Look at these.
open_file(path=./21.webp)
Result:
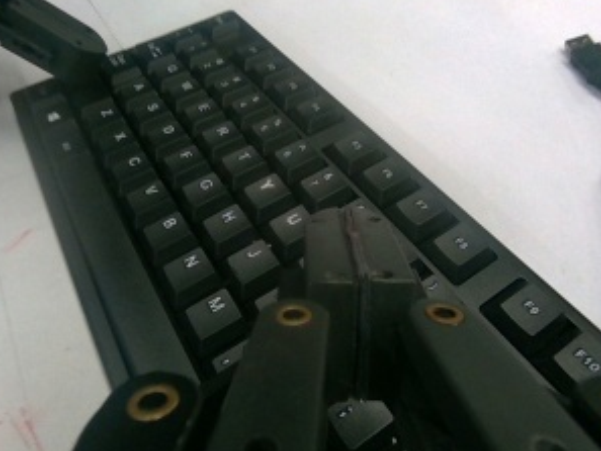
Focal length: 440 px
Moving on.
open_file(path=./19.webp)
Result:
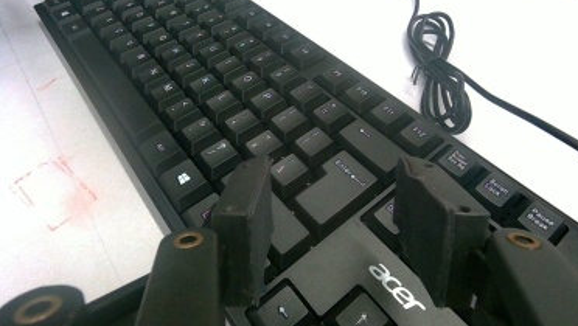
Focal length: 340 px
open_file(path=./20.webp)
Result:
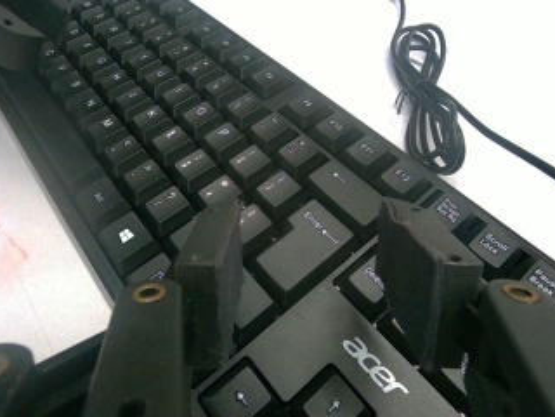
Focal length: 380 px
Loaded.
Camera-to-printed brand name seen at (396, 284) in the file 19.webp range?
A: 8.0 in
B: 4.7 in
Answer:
B
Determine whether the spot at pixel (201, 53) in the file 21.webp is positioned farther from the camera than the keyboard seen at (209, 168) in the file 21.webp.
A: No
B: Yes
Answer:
B
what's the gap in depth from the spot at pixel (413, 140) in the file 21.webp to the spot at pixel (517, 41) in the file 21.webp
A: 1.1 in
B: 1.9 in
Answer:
B
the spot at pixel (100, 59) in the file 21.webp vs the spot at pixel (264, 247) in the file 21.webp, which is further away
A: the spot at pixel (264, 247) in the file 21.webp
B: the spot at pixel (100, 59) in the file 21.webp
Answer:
B
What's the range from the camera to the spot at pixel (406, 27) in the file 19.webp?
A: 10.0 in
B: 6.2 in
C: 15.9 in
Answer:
A
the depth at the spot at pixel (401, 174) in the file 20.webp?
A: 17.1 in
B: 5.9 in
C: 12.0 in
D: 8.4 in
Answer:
B
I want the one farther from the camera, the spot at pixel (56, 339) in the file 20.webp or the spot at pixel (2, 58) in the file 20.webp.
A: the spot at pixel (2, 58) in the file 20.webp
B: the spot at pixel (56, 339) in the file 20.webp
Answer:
A
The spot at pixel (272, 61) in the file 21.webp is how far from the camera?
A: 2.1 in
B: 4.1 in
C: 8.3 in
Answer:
C
